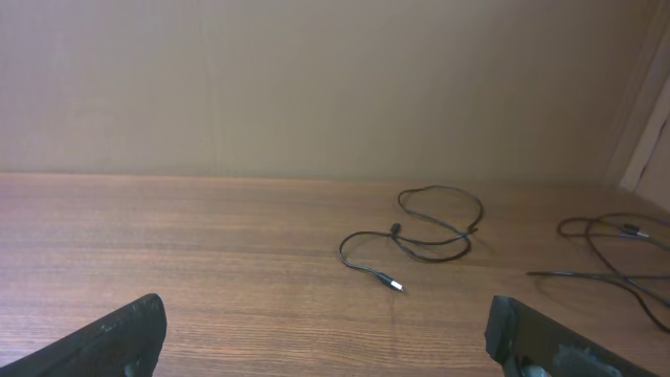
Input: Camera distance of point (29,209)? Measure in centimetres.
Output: 51.4 centimetres
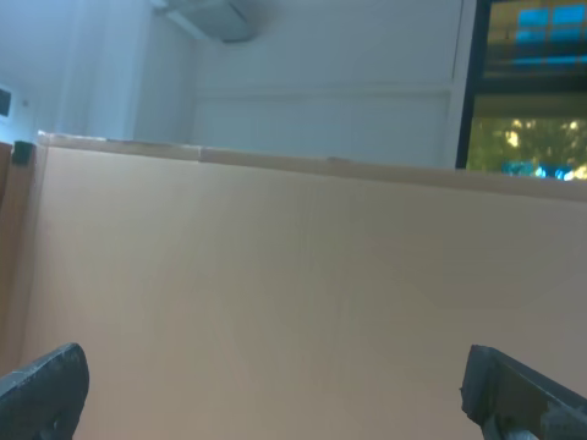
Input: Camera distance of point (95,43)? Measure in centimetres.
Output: 247.7 centimetres
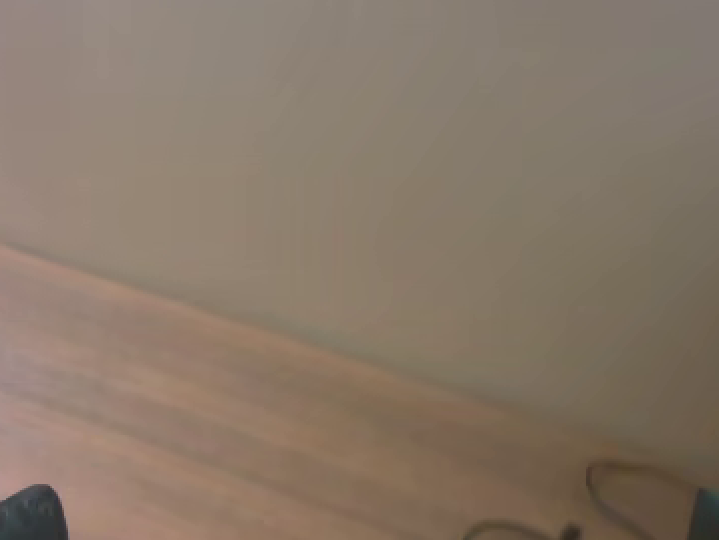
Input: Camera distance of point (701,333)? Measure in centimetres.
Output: 58.8 centimetres
